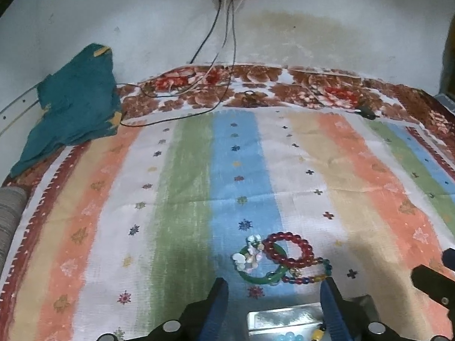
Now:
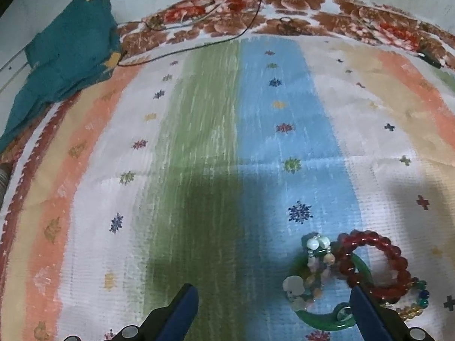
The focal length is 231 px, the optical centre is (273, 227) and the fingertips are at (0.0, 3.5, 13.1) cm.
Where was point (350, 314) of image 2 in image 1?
[275, 277]
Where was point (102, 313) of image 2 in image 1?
[120, 281]
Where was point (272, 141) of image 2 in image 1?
[230, 187]
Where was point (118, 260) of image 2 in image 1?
[135, 249]
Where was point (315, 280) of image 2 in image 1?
[253, 259]
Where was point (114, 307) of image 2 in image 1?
[130, 275]
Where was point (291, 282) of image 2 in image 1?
[236, 256]
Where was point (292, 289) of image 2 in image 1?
[237, 259]
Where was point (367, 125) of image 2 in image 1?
[293, 172]
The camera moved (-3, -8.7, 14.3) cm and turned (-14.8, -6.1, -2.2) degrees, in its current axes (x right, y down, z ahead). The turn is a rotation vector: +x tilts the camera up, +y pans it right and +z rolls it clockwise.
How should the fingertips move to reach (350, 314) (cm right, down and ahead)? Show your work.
In image 1: (275, 277)
Lens distortion: too large to triangulate
Depth by eye ≈ 17.8 cm
Right of the camera ≈ 6.5 cm
Down from the camera ≈ 7.4 cm
From the fingertips = (right, down, depth) - fingertips = (6.5, 7.4, 17.8) - (0.0, 3.5, 13.1) = (6.5, 3.9, 4.7) cm
Is that point where the fingertips would close? no
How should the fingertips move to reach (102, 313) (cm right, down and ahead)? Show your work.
In image 1: (120, 281)
Lens distortion: too large to triangulate
Depth by eye ≈ 16.2 cm
Right of the camera ≈ -16.1 cm
Down from the camera ≈ 8.1 cm
From the fingertips = (right, down, depth) - fingertips = (-16.1, 8.1, 16.2) - (0.0, 3.5, 13.1) = (-16.1, 4.6, 3.1) cm
Is that point where the fingertips would close? no
